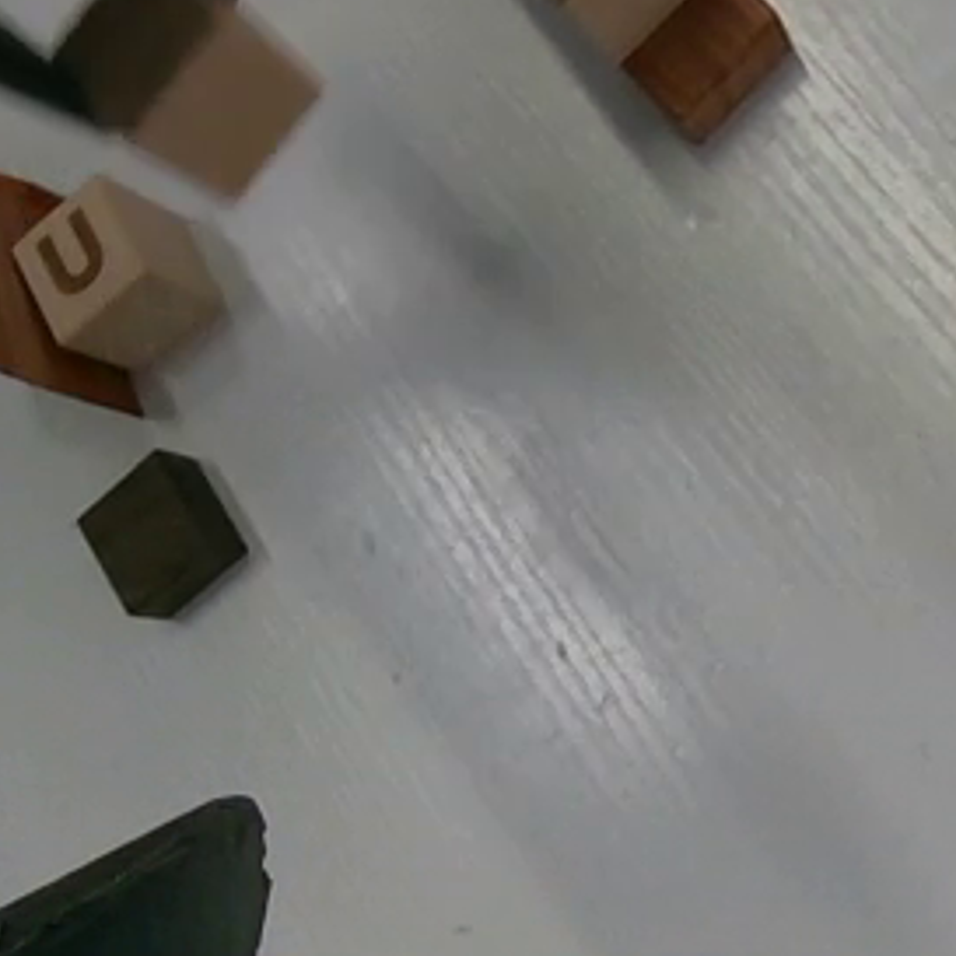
Considering only the image's vertical axis, to reach the dark brown block at 162,534, which way does the light tan block at 117,271 need to move?
1. down
2. up
-> 1. down
Is the dark brown block at 162,534 narrow enough for a parallel gripper with a 20 mm stroke?
1. No
2. Yes
-> 1. No
Considering only horizontal position, should the dark brown block at 162,534 be moved right or left to be centred in the frame?
1. right
2. left
-> 1. right
